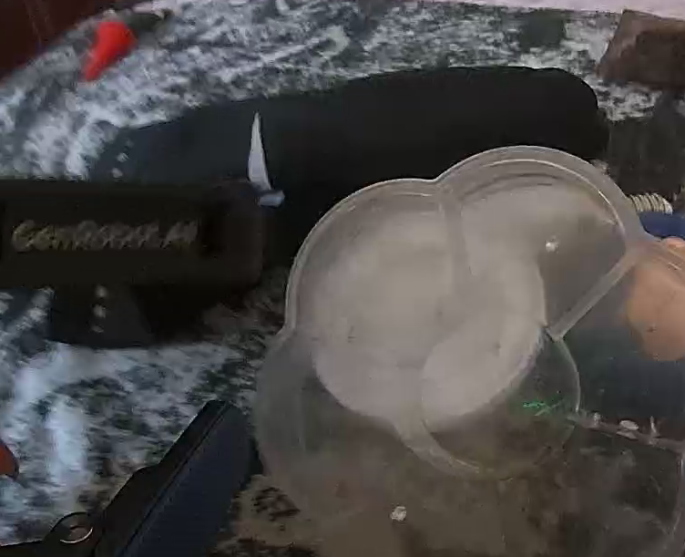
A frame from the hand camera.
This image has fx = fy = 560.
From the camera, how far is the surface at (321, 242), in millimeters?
129
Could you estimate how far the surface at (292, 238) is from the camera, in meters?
0.181
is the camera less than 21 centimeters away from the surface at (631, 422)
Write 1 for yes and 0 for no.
1
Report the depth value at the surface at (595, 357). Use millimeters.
104
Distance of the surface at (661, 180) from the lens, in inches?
7.3
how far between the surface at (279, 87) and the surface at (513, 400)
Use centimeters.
22.3
